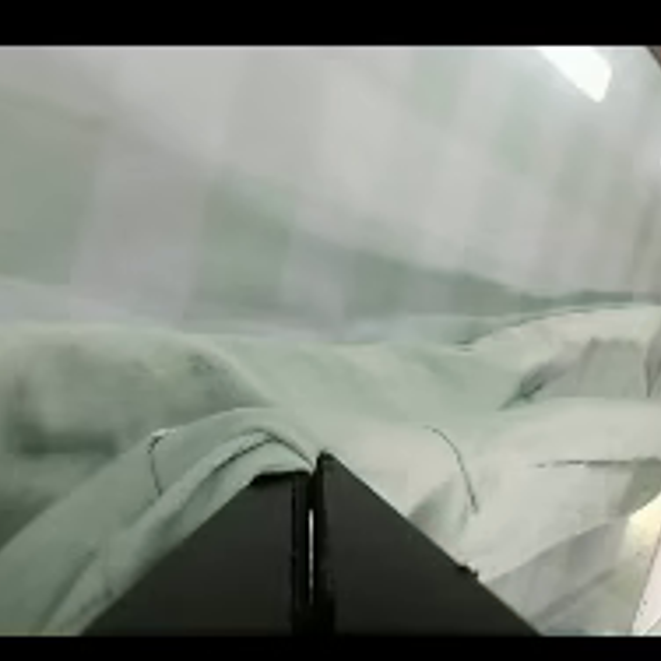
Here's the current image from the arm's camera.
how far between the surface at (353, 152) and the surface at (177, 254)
0.080 m.
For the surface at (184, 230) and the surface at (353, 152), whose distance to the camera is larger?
The surface at (353, 152).
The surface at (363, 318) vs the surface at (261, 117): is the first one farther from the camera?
Yes.
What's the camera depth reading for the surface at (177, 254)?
0.231 m.
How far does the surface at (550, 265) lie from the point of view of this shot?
0.440 m.
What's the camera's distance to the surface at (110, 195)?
0.207 m.
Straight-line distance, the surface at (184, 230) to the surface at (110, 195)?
0.028 m.
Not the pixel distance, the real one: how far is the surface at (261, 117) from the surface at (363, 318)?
0.097 m.
